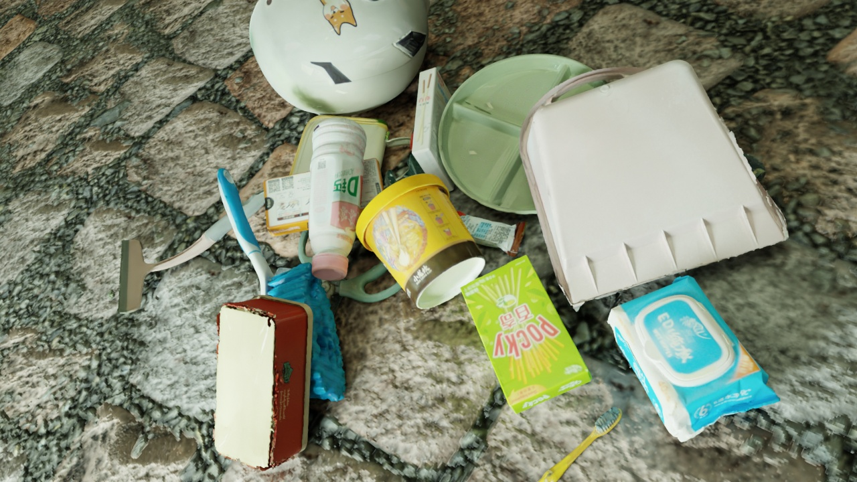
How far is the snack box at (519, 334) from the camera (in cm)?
64.9
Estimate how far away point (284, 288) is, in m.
0.696
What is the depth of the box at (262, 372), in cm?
64.8
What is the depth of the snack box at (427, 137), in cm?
82.8
